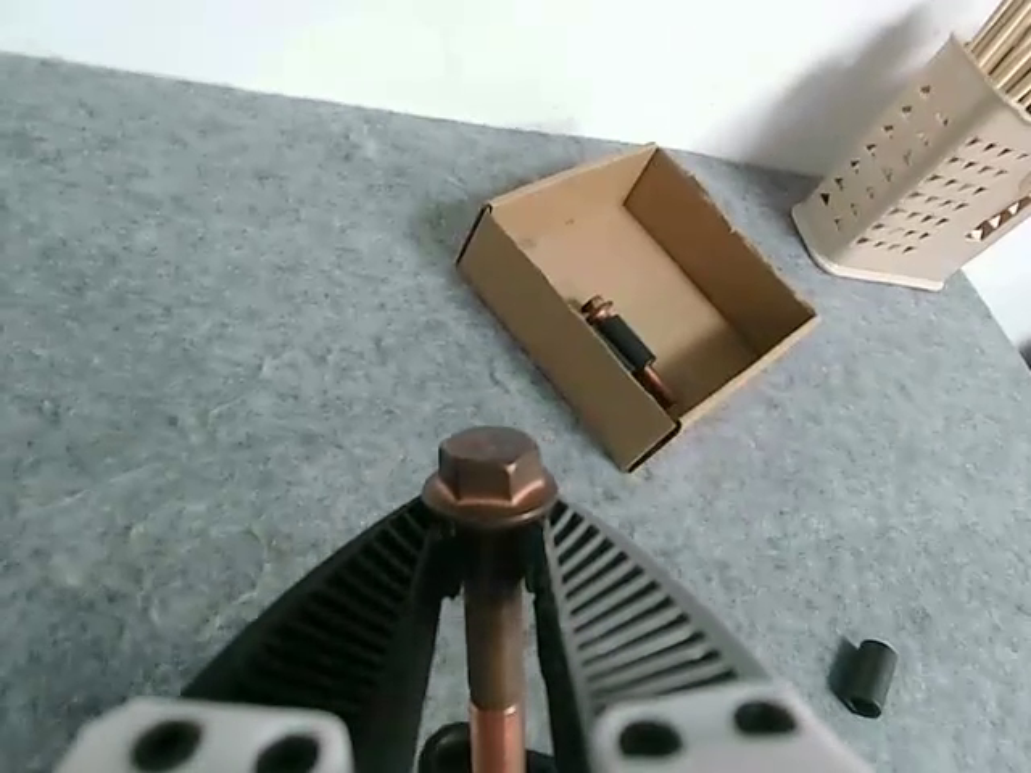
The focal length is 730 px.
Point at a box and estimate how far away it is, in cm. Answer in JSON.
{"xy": [624, 229], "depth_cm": 48.4}
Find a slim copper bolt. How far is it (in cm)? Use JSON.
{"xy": [624, 342], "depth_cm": 40.9}
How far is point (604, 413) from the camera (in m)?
0.38
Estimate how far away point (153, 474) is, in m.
0.29
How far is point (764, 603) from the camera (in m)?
0.37
